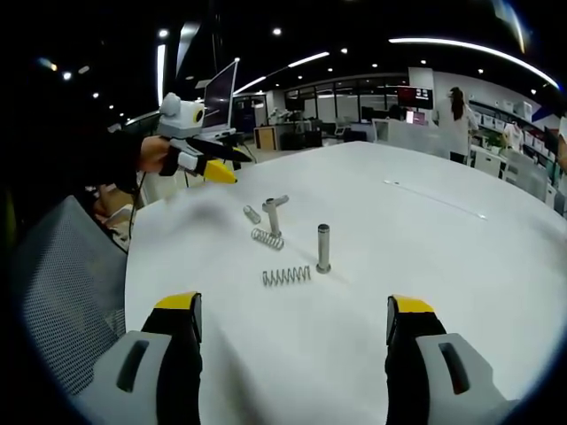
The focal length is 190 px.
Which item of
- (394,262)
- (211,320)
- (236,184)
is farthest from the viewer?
(236,184)

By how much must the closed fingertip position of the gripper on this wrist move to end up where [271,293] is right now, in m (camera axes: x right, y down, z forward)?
(-0.024, 0.019, 0.059)

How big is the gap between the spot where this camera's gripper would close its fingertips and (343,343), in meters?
0.061

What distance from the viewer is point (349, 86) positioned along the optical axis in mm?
4723

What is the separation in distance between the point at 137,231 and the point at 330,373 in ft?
1.503

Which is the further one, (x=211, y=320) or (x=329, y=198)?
(x=329, y=198)

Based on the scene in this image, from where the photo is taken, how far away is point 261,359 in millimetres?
121

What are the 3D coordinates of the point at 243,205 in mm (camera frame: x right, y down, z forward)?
(-99, -22, 380)

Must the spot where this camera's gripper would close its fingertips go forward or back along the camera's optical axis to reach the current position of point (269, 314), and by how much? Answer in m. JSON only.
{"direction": "forward", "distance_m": 0.036}

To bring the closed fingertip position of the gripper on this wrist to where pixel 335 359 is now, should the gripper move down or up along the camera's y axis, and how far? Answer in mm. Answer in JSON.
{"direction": "down", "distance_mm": 53}

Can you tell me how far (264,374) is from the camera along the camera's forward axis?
10.8 cm

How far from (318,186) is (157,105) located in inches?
258.01

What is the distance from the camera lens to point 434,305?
13.4cm

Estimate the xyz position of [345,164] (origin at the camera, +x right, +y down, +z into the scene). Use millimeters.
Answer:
(184, -174, 592)

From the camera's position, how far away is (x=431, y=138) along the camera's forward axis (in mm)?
832

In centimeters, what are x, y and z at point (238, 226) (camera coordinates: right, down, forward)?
(-8.9, 1.7, 31.1)

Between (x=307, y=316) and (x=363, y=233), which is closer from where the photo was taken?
(x=307, y=316)

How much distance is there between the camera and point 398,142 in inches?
38.32

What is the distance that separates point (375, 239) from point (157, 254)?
346mm

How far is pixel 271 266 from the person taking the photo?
0.220 meters

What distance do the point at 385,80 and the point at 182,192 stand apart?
20.439ft

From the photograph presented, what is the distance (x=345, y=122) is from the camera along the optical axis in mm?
4874

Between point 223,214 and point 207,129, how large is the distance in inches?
19.99

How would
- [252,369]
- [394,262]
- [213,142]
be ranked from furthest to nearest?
[213,142], [394,262], [252,369]

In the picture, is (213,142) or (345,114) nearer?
(213,142)

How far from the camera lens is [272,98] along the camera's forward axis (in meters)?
5.633

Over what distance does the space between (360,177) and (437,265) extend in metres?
0.330
